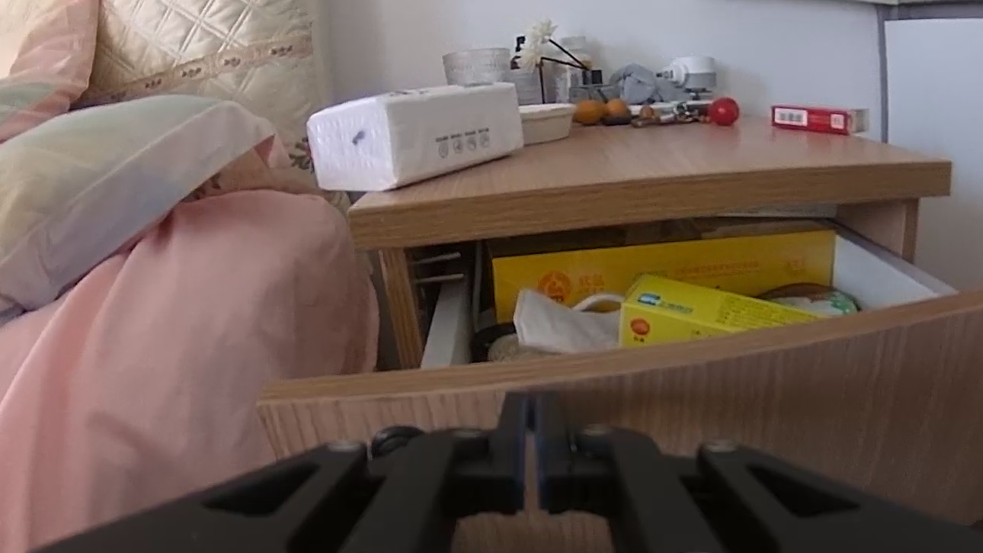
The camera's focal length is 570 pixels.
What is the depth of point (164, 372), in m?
0.23
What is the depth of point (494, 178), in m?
0.34
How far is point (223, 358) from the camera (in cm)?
27.5
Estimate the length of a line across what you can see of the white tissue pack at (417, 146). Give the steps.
Real size ≈ 5.6 cm
Opposite edges: (407, 90), (423, 178)
Size in pixels = √((423 − 407)² + (178 − 90)²) = 89 px
